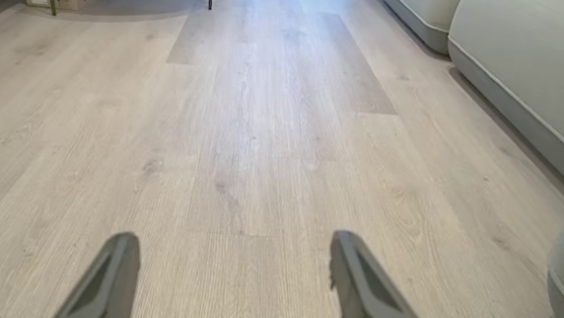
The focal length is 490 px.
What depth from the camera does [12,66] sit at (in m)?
1.508

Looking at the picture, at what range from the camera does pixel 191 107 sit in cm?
136.2

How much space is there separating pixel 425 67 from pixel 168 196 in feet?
4.029

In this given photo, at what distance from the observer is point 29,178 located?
99.0cm

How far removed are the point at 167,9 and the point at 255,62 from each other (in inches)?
30.59

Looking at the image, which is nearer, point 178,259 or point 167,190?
point 178,259

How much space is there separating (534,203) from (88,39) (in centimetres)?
156.8

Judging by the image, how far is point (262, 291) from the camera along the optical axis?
77.4 cm

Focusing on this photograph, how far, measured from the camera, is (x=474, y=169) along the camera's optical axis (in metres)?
1.203

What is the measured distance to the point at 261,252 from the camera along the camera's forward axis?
86.2cm

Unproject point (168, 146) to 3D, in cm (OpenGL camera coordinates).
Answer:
(-27.9, 3.1, -115.8)

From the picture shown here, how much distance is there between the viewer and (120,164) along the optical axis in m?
1.066

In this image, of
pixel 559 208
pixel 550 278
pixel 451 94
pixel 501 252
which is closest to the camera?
pixel 550 278

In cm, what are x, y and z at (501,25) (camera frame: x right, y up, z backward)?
(63.0, 38.6, -145.2)

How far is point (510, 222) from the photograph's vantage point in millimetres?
1020

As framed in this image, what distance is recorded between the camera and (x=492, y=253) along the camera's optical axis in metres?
0.926

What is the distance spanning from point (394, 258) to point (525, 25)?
82.3 cm

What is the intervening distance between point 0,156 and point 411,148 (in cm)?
99.6

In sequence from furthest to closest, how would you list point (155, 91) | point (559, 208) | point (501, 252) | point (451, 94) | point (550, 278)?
1. point (451, 94)
2. point (155, 91)
3. point (559, 208)
4. point (501, 252)
5. point (550, 278)

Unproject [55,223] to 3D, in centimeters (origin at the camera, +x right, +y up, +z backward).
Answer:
(-42.5, -12.0, -86.7)

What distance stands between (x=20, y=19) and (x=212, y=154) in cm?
136.7

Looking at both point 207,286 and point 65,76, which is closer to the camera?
point 207,286

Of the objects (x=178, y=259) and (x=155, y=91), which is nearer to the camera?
(x=178, y=259)
